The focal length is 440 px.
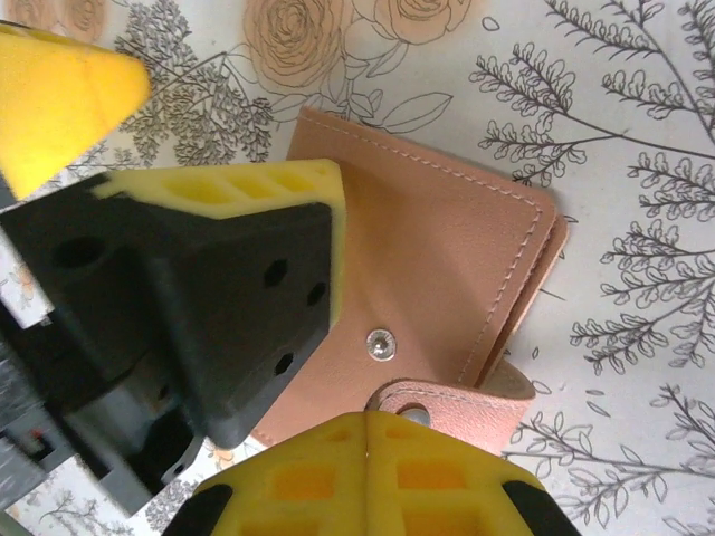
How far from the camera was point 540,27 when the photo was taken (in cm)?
10.0

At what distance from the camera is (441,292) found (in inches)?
4.45

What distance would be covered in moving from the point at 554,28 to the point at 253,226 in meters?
0.084

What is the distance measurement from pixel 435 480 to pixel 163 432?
0.056 meters

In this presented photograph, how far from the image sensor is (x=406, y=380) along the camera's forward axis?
9.7 cm

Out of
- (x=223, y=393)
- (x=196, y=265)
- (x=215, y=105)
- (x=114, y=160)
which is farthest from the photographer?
(x=114, y=160)

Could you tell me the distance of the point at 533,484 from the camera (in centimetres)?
6.3

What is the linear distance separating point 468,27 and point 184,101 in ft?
0.339

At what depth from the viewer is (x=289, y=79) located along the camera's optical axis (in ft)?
0.442

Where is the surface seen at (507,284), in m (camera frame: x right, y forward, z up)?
(0.036, 0.106, -0.004)

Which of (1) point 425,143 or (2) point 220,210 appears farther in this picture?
(1) point 425,143

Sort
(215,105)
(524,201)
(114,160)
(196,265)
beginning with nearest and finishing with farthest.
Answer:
1. (196,265)
2. (524,201)
3. (215,105)
4. (114,160)

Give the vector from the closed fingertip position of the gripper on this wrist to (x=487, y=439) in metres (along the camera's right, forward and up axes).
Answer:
(0.030, 0.013, -0.006)

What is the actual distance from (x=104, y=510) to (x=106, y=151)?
20.2cm

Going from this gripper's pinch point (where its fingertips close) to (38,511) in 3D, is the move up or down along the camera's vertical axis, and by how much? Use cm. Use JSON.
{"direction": "down", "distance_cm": 12.8}

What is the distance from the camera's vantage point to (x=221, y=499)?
60 mm

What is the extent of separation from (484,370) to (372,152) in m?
0.064

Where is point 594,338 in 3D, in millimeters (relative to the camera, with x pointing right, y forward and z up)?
(58, 107, -18)

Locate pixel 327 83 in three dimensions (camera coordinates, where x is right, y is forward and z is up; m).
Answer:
(-0.010, 0.129, 0.055)

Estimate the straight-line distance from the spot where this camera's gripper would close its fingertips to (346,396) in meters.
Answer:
0.036

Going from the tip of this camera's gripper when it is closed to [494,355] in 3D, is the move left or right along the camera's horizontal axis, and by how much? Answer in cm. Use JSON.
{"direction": "right", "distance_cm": 3.3}

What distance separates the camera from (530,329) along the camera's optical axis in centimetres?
11.4

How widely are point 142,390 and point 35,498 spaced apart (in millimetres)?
313

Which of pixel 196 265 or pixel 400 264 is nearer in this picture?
pixel 196 265

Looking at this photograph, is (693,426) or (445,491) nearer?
(445,491)

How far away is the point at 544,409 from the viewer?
11.6cm

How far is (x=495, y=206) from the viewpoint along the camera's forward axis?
4.11 inches
